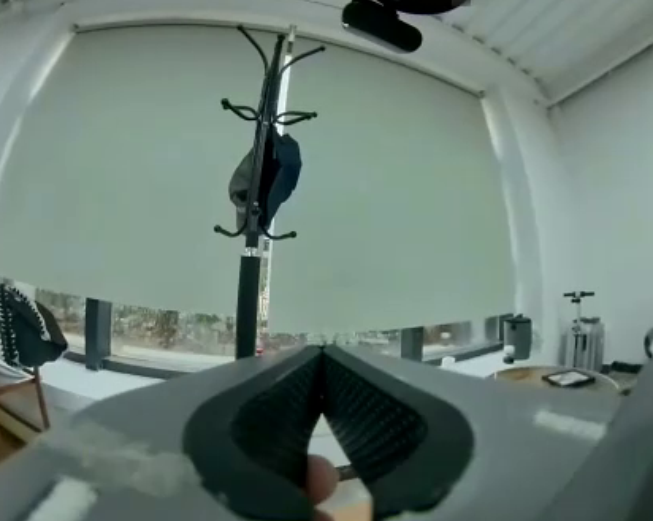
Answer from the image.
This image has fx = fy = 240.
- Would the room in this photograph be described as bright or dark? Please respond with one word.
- Bright
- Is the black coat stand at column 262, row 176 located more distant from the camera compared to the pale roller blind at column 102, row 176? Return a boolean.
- false
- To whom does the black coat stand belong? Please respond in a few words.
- The photograph cannot indicate its owner.
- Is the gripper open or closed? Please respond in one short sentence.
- The gripper is closed, as the tips of its jaws meet.
